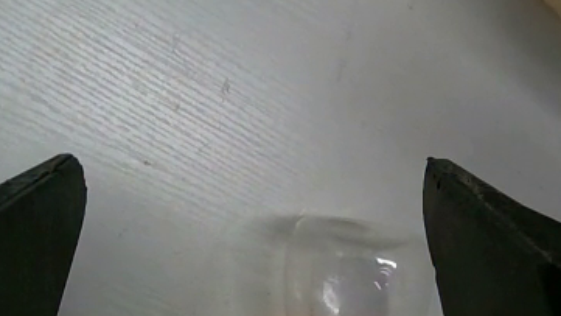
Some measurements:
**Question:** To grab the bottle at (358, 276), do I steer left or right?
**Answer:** right

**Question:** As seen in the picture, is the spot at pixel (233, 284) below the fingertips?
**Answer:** yes

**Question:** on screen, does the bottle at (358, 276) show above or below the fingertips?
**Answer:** below

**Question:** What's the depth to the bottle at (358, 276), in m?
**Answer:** 0.311 metres

